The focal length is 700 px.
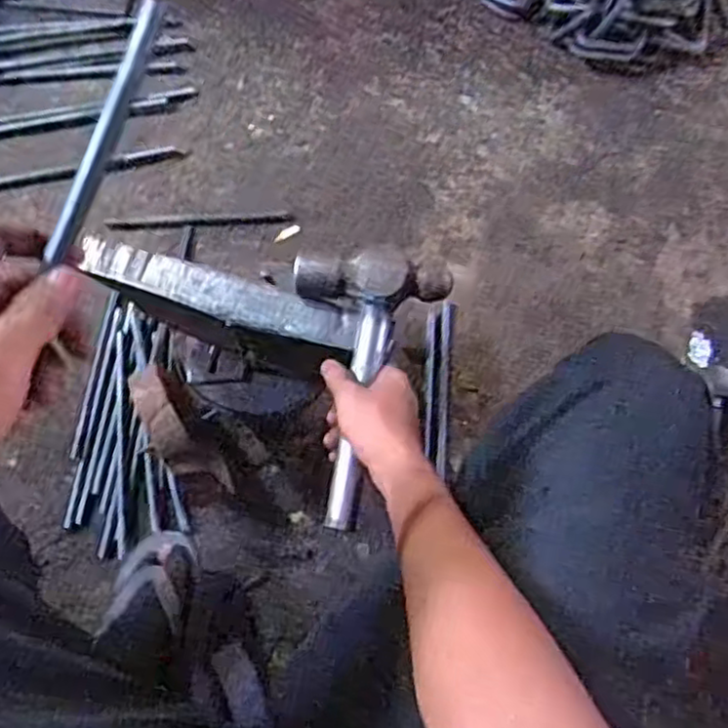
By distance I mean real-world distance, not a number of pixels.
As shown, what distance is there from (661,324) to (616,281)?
9.3cm

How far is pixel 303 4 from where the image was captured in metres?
1.231

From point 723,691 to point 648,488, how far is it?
10.78 inches

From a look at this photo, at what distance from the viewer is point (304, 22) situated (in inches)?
47.95

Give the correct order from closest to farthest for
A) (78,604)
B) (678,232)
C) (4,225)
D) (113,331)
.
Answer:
1. (4,225)
2. (78,604)
3. (113,331)
4. (678,232)

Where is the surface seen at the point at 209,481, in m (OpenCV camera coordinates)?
(-0.209, 0.159, 0.945)

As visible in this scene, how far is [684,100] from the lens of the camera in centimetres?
120.3

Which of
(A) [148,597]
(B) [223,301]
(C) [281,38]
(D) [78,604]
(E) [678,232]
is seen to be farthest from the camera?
(C) [281,38]

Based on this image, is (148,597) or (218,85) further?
(218,85)

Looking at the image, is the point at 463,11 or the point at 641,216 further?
the point at 463,11

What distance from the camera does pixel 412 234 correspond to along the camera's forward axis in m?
1.071

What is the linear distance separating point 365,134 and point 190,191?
297mm

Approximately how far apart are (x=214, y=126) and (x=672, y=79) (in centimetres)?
79.3

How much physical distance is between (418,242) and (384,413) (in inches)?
22.60

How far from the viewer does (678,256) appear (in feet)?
3.561

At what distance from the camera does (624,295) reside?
106.7 centimetres

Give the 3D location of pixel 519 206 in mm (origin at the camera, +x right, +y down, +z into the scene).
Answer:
(248, -251, 1112)

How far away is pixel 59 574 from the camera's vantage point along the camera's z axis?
90.7 centimetres

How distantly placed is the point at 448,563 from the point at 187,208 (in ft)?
2.688

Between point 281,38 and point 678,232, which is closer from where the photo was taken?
point 678,232

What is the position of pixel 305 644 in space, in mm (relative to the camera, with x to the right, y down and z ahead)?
(-73, 354, 882)

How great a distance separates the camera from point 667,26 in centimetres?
117.7

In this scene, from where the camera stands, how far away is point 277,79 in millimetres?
1177
